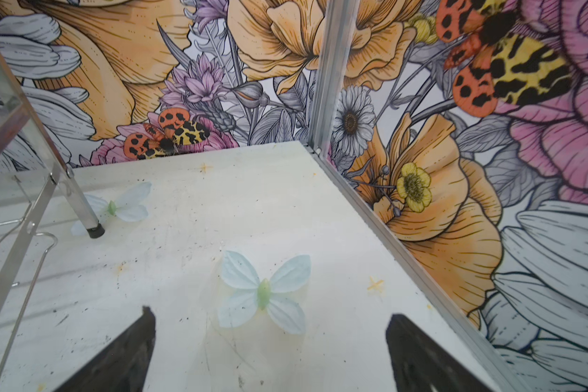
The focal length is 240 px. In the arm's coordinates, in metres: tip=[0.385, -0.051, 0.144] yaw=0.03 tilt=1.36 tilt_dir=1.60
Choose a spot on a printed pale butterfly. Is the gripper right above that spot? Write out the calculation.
Printed pale butterfly: pixel (264, 293)
Where the gripper would land: below the picture
Error right in the picture ~ 0.000 m
Error up in the picture ~ 0.091 m
Picture right, in the arm's axes = (cos(yaw), sin(yaw)) = (cos(0.03), sin(0.03)) = (1.000, 0.030)
Picture up, in the arm's axes = (-sin(yaw), cos(yaw)) = (-0.030, 1.000)
Move = error right * picture right + error up * picture up = 0.000 * (1.000, 0.030) + 0.091 * (-0.030, 1.000) = (-0.003, 0.091) m
New position = tip + move = (0.385, -0.051) + (-0.003, 0.091) = (0.382, 0.040) m
Distance to move = sqrt((-0.003)**2 + 0.091**2) = 0.091 m
Lined up (within 0.02 m)? 0.091 >= 0.02, so no
